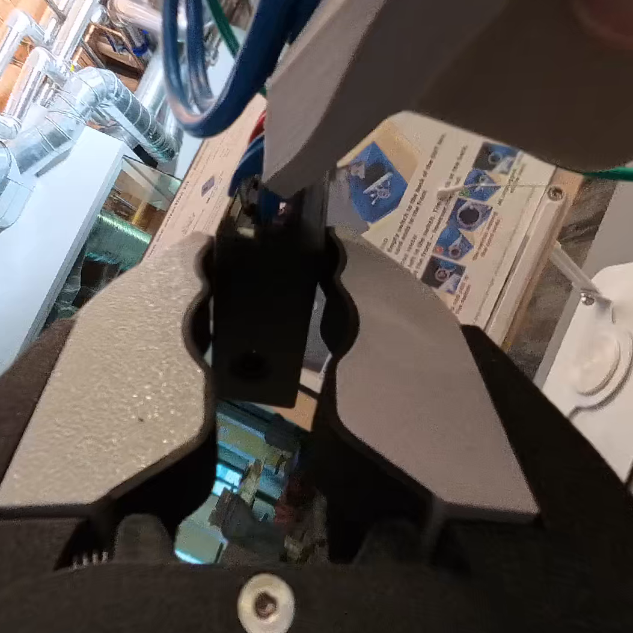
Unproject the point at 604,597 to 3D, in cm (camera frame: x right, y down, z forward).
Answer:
(3.1, 3.0, 6.1)

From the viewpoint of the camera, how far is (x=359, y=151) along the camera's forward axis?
47.1 centimetres

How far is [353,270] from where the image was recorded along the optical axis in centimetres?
10.9

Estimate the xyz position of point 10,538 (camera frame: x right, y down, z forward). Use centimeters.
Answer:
(-3.8, 2.6, 5.9)

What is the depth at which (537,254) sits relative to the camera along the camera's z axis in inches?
15.63

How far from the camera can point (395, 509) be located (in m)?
0.070

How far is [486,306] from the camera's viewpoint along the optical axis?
41.3cm

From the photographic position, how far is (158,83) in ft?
10.788

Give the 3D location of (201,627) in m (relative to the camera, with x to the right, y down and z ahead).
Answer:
(-0.012, 0.030, 0.051)

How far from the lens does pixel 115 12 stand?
9.675 feet

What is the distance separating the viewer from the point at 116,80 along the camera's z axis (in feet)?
8.643

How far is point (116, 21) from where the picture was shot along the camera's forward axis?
3092 mm
